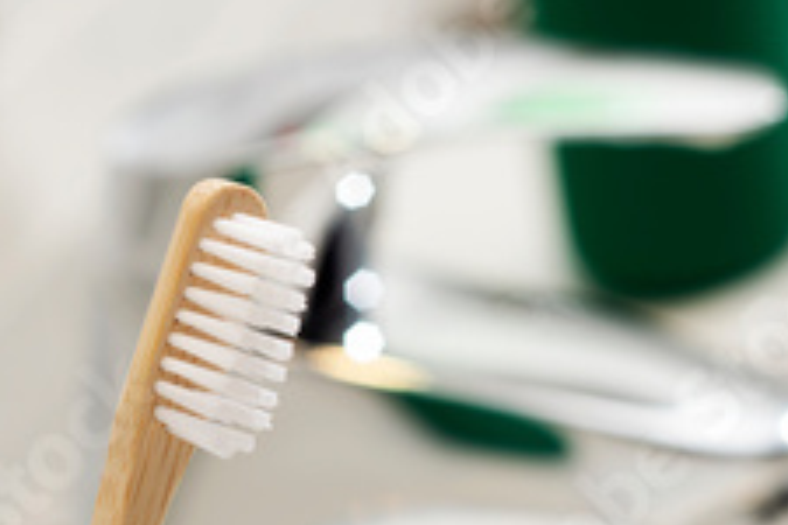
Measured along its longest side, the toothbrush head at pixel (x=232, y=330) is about 1.2 inches.
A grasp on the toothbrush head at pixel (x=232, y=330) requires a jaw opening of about 0.6 inches.
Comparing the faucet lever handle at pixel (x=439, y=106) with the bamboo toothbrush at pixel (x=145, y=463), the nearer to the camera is the bamboo toothbrush.
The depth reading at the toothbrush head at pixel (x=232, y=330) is 15.3 inches.
